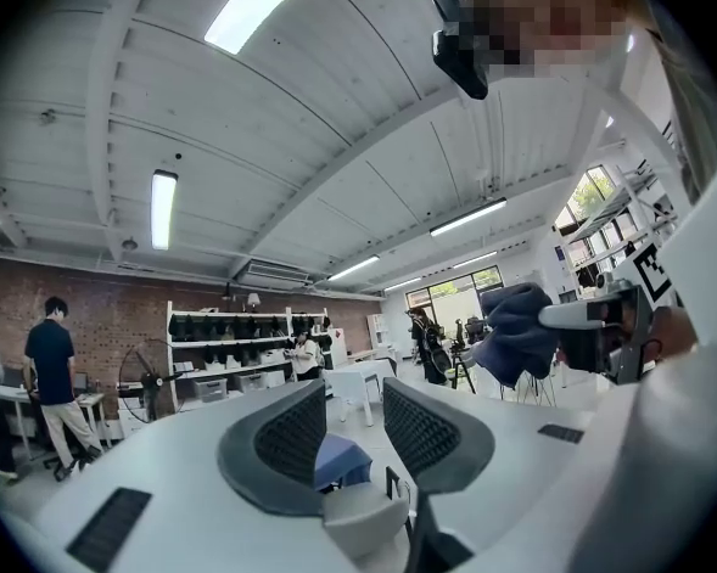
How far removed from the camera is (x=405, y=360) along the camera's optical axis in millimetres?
5095

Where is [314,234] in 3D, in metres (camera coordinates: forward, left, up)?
(2.816, 0.692, 0.832)

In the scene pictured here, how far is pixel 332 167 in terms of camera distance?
5.209ft

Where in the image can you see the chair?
(358, 518)

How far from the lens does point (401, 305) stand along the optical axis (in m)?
5.293

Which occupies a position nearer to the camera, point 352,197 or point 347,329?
point 352,197

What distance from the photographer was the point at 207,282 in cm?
272.3

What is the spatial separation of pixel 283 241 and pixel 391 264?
107.95 inches

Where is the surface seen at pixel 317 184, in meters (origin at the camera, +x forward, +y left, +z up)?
(1.704, 0.415, 1.036)

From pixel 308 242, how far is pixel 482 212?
2.737 metres

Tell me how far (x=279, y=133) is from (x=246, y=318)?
2555 millimetres

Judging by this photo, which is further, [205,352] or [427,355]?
[427,355]

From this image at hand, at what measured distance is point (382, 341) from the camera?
209.15 inches

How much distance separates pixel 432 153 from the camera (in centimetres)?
167.8

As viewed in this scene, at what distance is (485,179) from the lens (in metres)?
2.085

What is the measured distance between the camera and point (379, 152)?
1.606 meters

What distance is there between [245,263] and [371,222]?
85.62 inches

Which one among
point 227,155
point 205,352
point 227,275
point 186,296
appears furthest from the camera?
point 227,275
